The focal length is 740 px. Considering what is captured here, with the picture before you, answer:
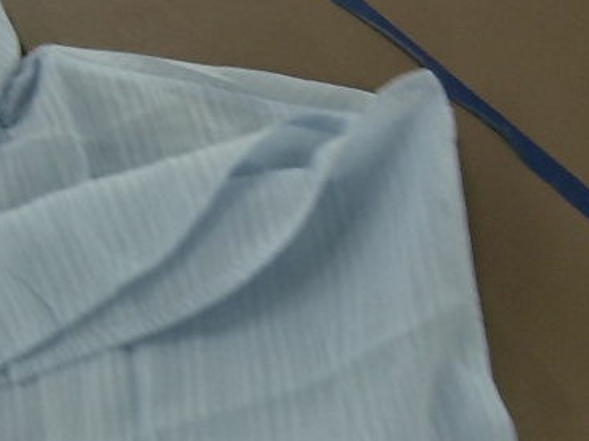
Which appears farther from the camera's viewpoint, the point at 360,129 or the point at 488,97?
the point at 488,97

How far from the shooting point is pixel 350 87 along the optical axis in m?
0.33

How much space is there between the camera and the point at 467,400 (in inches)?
11.20

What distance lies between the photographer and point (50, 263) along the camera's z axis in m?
0.30

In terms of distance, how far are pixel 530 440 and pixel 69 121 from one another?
230mm

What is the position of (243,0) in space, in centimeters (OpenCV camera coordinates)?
(-2.3, -9.8, 33.8)

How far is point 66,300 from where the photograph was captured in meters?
0.30

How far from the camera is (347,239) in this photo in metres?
0.30

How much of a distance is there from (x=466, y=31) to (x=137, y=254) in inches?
6.73

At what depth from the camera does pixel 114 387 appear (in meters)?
0.29

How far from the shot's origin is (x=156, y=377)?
0.29 m

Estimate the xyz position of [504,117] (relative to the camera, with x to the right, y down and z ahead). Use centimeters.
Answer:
(8.7, -4.3, 32.6)

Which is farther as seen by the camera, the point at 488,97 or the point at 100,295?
the point at 488,97

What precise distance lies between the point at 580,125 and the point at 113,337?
0.698 ft

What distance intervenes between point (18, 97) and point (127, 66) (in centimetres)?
5.0

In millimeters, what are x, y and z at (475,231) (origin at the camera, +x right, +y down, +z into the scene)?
(74, 5, 314)

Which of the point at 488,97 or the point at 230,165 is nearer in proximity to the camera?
the point at 230,165

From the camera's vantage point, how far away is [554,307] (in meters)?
0.31

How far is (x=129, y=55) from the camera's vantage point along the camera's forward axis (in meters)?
0.33

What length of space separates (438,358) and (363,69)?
0.420ft

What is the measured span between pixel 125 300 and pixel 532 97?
19.1 cm
